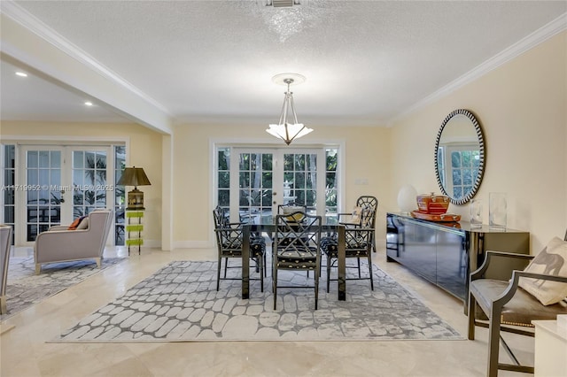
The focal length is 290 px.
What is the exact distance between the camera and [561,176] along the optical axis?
214 centimetres

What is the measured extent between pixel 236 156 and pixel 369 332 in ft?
13.1

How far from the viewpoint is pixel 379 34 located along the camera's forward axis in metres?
2.28

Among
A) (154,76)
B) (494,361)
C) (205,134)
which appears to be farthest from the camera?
(205,134)

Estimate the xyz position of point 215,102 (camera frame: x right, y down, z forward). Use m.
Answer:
(-0.99, -1.26, 4.16)

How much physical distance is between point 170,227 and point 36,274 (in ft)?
6.22

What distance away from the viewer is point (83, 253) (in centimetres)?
388

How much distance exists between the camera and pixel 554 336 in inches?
50.9

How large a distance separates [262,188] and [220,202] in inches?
33.9

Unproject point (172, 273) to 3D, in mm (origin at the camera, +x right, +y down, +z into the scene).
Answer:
(-1409, 1083, 3617)

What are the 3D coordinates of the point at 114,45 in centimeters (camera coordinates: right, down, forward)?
(-147, -124, 248)

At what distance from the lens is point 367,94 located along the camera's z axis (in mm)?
3773

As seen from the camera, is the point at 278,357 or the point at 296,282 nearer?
the point at 278,357

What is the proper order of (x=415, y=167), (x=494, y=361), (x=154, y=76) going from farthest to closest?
(x=415, y=167), (x=154, y=76), (x=494, y=361)

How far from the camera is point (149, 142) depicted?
17.3ft

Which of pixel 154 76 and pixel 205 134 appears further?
pixel 205 134

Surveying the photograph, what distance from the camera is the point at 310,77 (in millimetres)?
3209

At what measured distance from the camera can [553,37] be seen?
2.20m

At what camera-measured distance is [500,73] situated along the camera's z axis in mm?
2717

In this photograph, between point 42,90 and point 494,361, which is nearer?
point 494,361

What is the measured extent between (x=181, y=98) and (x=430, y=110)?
3.47 meters

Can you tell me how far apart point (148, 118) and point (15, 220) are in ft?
11.9

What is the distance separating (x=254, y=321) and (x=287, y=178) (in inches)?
133
